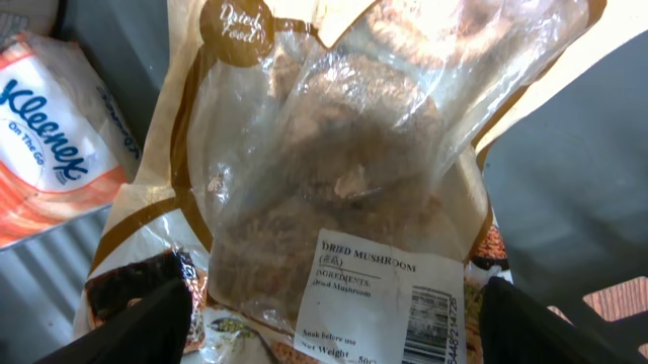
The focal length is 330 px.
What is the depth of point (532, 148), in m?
0.130
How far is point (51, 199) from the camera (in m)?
0.096
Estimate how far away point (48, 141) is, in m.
0.092
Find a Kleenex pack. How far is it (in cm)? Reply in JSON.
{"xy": [51, 142], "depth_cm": 9.2}
